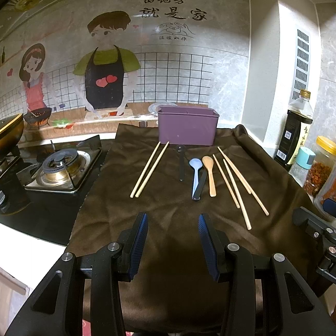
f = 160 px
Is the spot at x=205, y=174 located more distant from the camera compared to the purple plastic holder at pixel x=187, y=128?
no
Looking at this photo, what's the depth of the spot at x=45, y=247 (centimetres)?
Close to 19.0 centimetres.
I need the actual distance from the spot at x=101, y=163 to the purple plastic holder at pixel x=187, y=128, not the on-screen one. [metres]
0.273 metres
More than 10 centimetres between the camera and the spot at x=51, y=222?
yes
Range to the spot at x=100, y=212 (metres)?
Approximately 0.264 metres.
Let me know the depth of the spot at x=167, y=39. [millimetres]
Looks like 425 millimetres.
